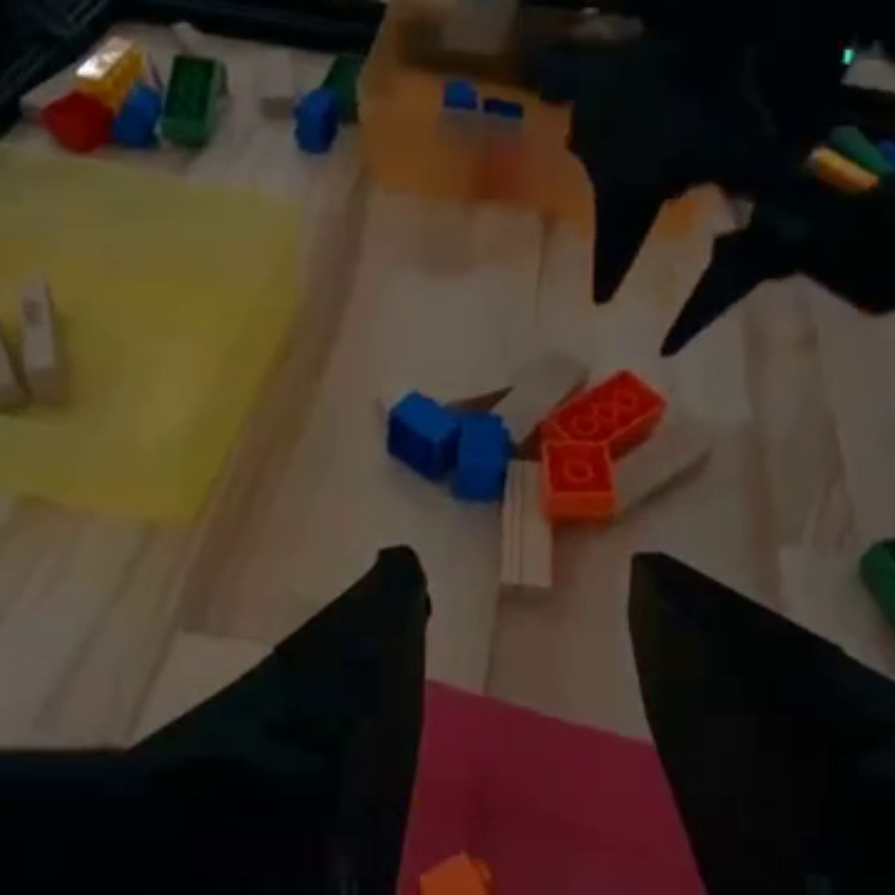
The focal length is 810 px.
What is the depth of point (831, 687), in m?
0.068
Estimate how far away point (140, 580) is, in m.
0.360
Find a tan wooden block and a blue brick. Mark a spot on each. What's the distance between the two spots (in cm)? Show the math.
Tan wooden block: at (43, 346), depth ~ 40.5 cm
Blue brick: at (423, 423), depth ~ 39.5 cm
Difference across the image ~ 19.7 cm
Depth difference = 40.5 - 39.5 = 1.0 cm
Total distance = sqrt(difference across the image**2 + depth difference**2) = sqrt(19.7**2 + 1.0**2) = 19.7 cm
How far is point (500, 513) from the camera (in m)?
0.400
